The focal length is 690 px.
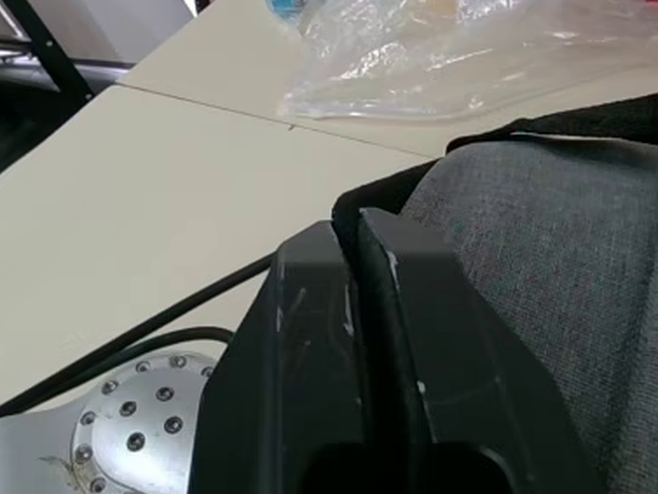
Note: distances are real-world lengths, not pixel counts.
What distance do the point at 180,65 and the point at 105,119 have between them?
0.296ft

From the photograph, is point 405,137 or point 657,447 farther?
point 405,137

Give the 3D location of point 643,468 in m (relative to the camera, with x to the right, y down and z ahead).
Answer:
(0.036, 0.025, 0.082)

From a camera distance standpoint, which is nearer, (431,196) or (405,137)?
(431,196)

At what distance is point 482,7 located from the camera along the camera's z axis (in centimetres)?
42.4

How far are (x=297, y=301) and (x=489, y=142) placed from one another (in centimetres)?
8.1

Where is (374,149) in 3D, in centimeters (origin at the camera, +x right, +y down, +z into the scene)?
(2.8, -6.3, 43.7)

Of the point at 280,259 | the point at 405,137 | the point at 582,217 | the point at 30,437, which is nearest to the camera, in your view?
the point at 280,259

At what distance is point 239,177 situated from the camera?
477 mm

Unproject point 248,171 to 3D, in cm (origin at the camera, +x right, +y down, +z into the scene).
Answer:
(-5.7, -5.3, 47.8)

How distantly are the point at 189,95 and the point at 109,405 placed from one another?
43.2cm

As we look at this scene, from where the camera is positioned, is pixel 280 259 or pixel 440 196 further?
pixel 440 196

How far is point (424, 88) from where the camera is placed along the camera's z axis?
446mm

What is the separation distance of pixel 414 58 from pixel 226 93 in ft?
0.616

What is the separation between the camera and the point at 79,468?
206mm

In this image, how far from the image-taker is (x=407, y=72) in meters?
0.455

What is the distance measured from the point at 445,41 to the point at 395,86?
0.044 meters

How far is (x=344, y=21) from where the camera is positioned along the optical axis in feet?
1.678

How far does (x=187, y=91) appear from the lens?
1.990ft

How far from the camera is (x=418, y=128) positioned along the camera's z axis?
434 mm

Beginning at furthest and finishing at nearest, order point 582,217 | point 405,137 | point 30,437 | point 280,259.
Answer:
point 405,137, point 30,437, point 582,217, point 280,259

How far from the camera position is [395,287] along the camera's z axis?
7.2 cm

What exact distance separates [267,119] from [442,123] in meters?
0.149
